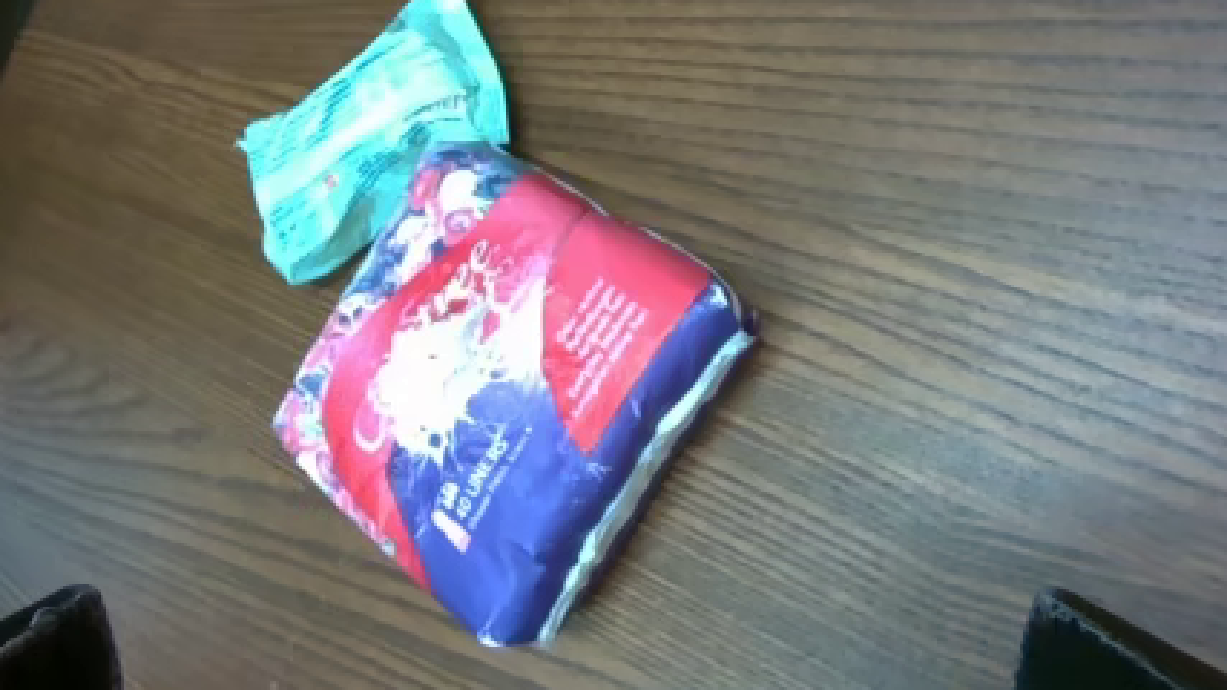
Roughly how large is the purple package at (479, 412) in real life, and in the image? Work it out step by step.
Physical span ≈ 13.1 cm
Edge pixels: (388, 551), (610, 215)
Apparent span = √((610 - 388)² + (551 - 215)²) = 403 px
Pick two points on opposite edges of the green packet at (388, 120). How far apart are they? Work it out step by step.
Physical span ≈ 11.6 cm
Edge pixels: (263, 213), (487, 47)
Apparent span = √((487 - 263)² + (213 - 47)²) = 279 px
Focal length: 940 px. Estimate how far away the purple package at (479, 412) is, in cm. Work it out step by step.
Distance from the camera = focal length × physical span / apparent span = 940 × 13.1 / 403 = 30.6 cm
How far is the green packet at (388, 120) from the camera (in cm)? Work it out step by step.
Distance from the camera = focal length × physical span / apparent span = 940 × 11.6 / 279 = 39.1 cm
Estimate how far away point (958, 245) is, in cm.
28.5
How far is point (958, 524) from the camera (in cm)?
27.2
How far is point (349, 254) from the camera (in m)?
0.381
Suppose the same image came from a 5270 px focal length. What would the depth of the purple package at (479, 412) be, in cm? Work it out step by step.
Distance from the camera = focal length × physical span / apparent span = 5270 × 13.1 / 403 = 171.3 cm
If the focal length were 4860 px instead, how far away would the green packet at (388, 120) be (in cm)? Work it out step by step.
Distance from the camera = focal length × physical span / apparent span = 4860 × 11.6 / 279 = 202.1 cm
